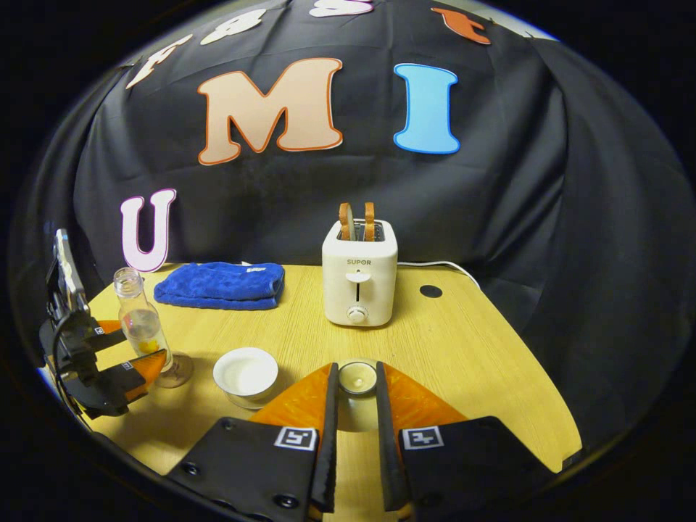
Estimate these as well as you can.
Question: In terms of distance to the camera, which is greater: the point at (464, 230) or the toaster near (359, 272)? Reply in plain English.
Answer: That's the point at (464, 230).

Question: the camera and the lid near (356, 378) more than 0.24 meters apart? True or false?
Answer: false

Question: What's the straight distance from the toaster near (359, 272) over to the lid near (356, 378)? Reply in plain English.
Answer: That's roughly 0.228 meters.

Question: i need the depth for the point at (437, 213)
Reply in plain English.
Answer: Depth: 0.532 meters.

